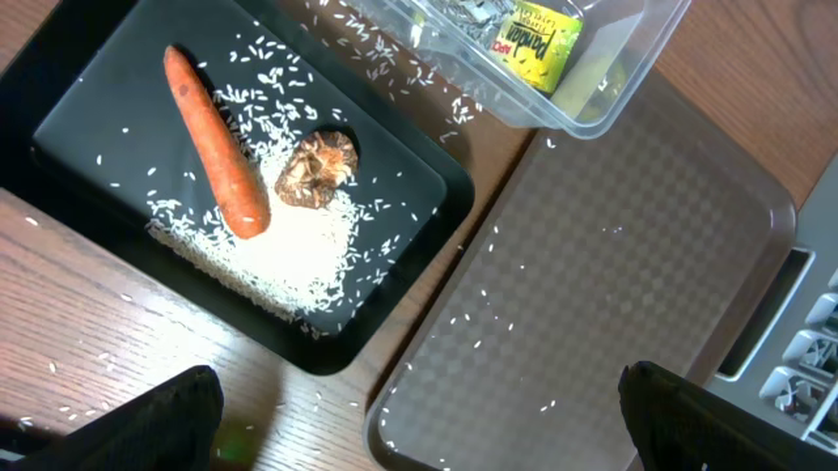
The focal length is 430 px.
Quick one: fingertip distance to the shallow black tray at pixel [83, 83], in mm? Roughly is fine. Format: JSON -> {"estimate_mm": 319}
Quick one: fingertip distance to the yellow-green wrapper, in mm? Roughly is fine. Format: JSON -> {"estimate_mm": 311}
